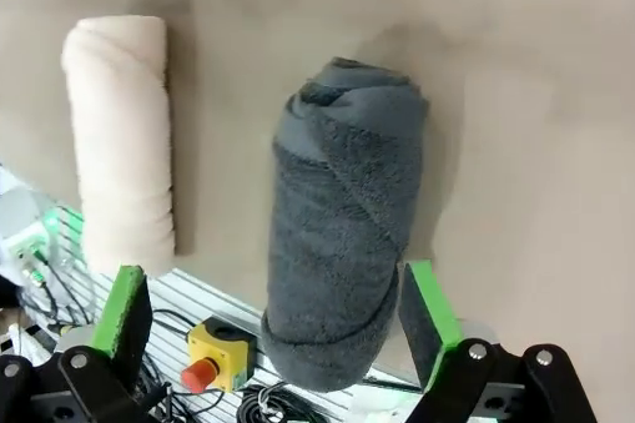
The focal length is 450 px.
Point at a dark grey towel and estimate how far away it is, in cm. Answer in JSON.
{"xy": [347, 144], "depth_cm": 20.2}
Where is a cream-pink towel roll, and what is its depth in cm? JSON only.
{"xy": [114, 54], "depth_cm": 29.5}
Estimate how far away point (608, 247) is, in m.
0.213
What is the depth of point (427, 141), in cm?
25.9
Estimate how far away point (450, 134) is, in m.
0.250
